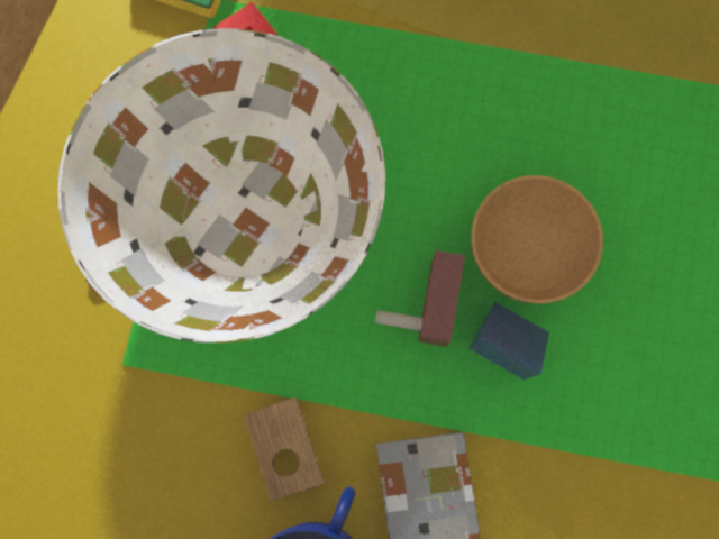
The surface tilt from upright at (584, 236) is 31°.
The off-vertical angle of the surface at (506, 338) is 33°.
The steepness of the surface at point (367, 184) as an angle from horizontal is 64°.
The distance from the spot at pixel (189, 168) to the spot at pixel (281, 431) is 244 mm.
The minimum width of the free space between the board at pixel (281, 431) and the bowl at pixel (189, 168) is 84 mm.
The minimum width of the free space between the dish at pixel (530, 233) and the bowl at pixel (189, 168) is 101 mm.
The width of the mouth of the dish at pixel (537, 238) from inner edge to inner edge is 105 mm.
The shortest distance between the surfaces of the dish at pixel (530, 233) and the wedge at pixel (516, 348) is 15 mm.
